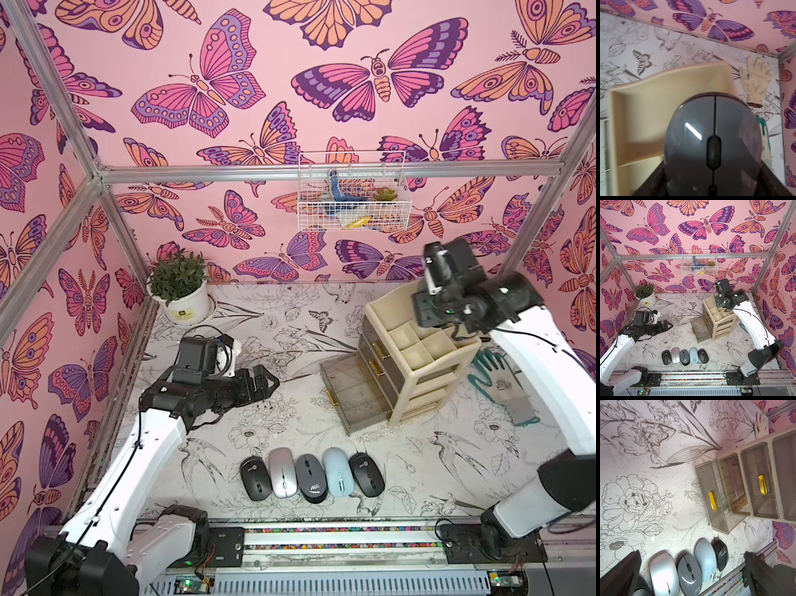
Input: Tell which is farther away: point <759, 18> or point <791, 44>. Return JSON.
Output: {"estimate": "point <791, 44>"}
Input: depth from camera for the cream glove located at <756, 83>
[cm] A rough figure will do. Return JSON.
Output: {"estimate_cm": 45}
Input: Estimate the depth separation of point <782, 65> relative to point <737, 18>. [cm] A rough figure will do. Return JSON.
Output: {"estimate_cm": 12}
